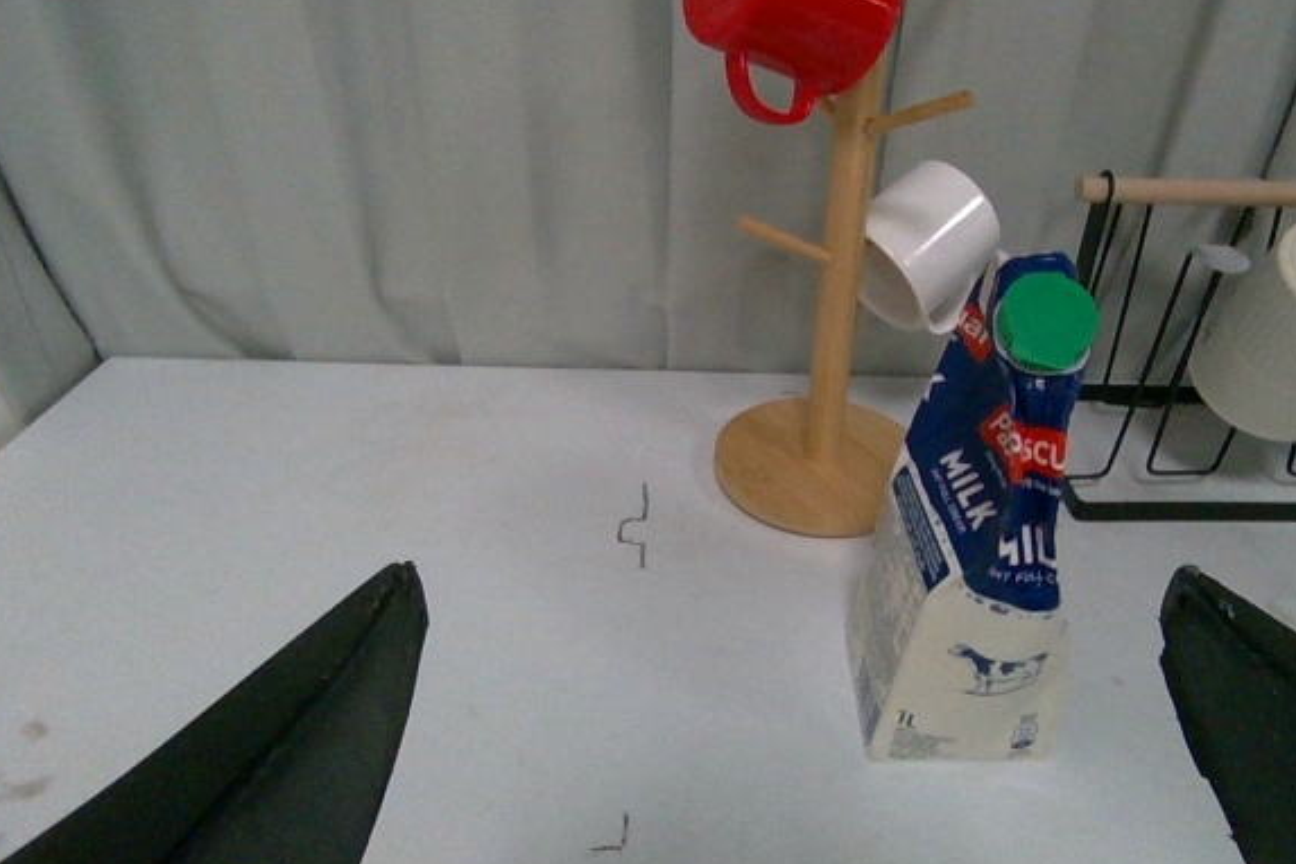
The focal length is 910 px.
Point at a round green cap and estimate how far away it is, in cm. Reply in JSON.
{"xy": [1048, 317], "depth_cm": 28.0}
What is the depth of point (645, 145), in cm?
53.2
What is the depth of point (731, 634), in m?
0.43
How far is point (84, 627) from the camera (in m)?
0.43
